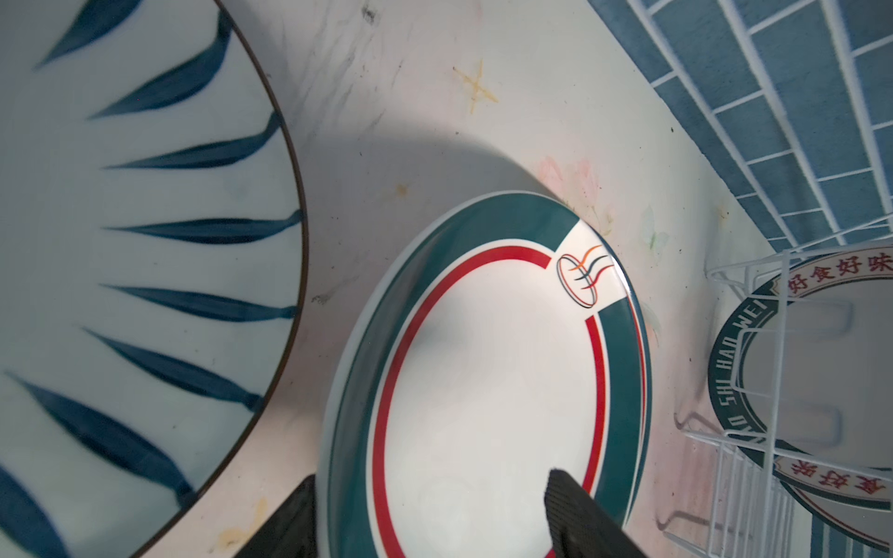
Question: What's the lateral misalignment of the striped plate at pixel (x=145, y=242) relative to the jaws? Use a full sentence.
Answer: The lateral offset of the striped plate at pixel (x=145, y=242) from the gripper fingertips is 3.5in to the left.

Question: Suppose you drive the end effector forward by 3in. Would you still come up short of the striped plate at pixel (x=145, y=242)? Write 1 for yes and 0 for no.
Answer: 0

Question: From what the wrist cam shows, up or down to be dead-on the striped plate at pixel (x=145, y=242)? Use a full sentence.
Answer: From the wrist cam's viewpoint, getting the tool on the striped plate at pixel (x=145, y=242) means going up.

